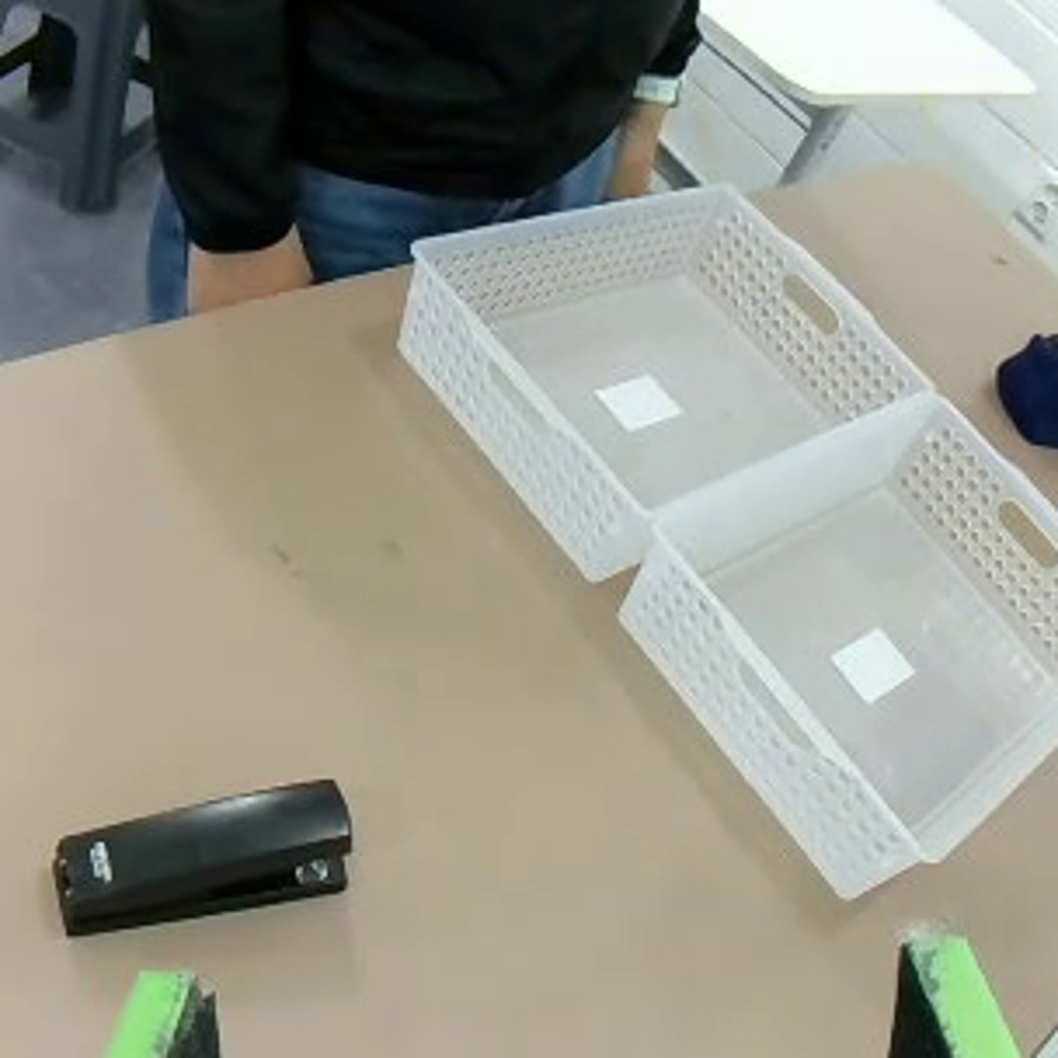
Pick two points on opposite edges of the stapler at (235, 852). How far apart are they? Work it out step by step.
True size: about 11.7 cm
Edge pixels: (53, 883), (352, 833)
Apparent size = sqrt((352 - 53)^2 + (883 - 833)^2) = 303 px
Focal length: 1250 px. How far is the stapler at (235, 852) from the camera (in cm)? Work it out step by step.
Distance from the camera = focal length * true size / apparent size = 1250 * 11.7 / 303 = 48.3 cm
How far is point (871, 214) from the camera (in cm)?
104.8
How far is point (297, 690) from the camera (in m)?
0.571
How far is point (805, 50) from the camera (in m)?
1.191
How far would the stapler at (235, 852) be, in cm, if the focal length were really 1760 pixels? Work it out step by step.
Distance from the camera = focal length * true size / apparent size = 1760 * 11.7 / 303 = 68.0 cm
